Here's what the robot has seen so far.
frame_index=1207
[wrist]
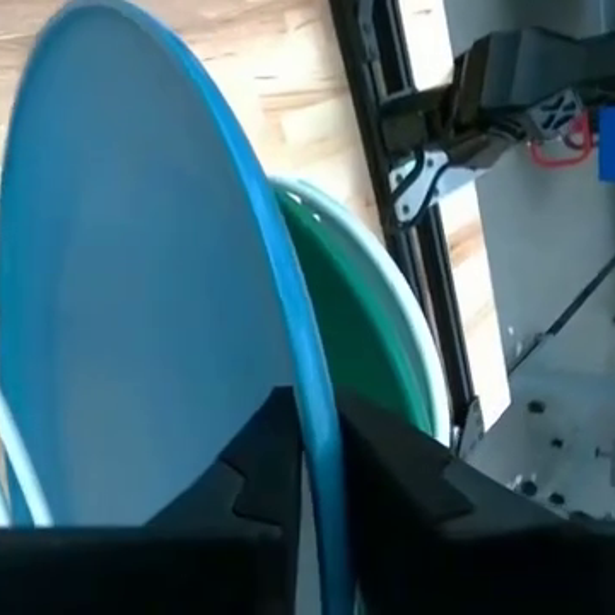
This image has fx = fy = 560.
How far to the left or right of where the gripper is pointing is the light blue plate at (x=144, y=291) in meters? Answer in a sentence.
The side offset from the fingertips to the light blue plate at (x=144, y=291) works out to 0.045 metres left.
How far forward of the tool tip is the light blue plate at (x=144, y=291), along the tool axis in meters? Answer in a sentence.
The gripper's remaining advance to be level with the light blue plate at (x=144, y=291) is 0.062 metres.
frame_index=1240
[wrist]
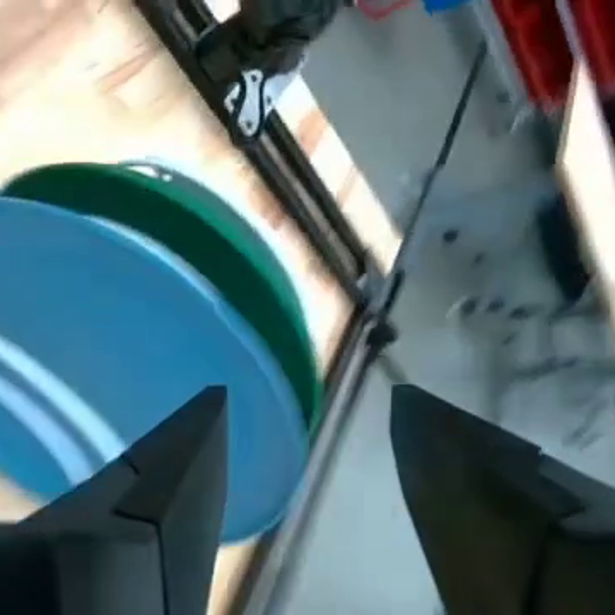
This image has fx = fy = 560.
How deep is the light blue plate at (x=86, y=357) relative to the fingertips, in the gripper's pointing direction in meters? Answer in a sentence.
Only counting the approach direction, the light blue plate at (x=86, y=357) is forward of the fingertip plane by 0.158 metres.
